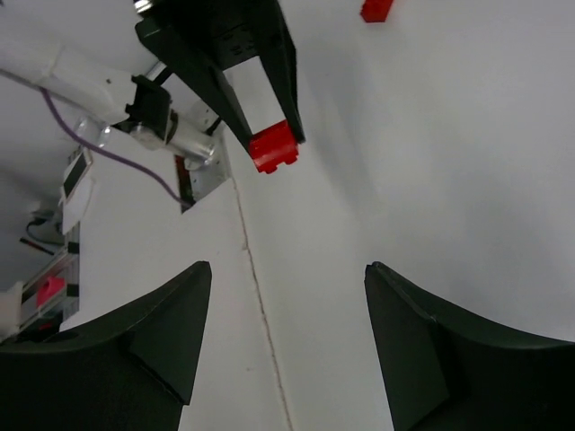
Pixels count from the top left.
The distance between the lens and the spot at pixel <177, 160> is 27 inches.
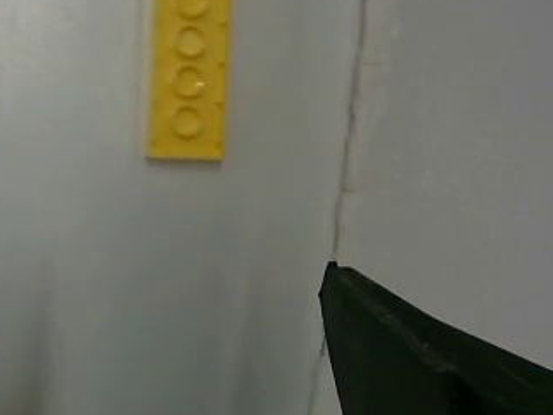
The distance between the lens and the spot at pixel <538, 40> is 13 inches.
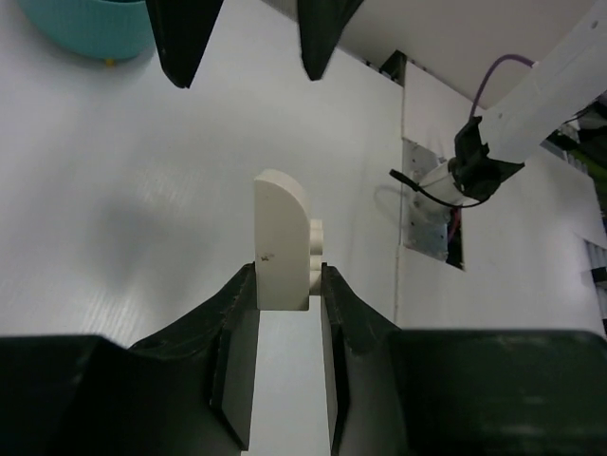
The distance between the lens and the spot at pixel <333, 91> is 24 inches.
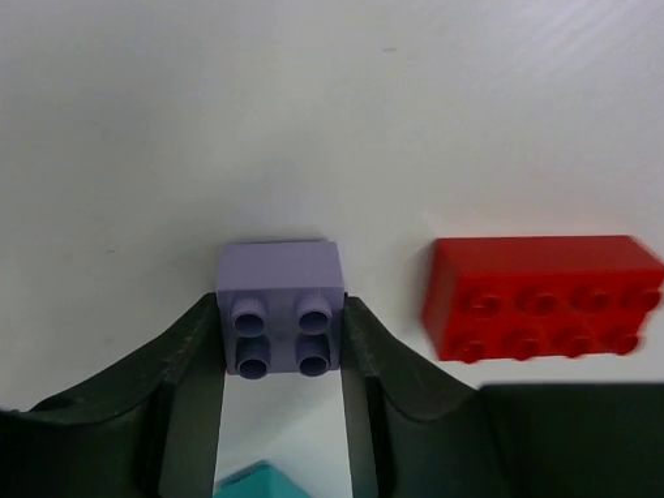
The distance between the lens and the spot at pixel <296, 71> is 5 inches.
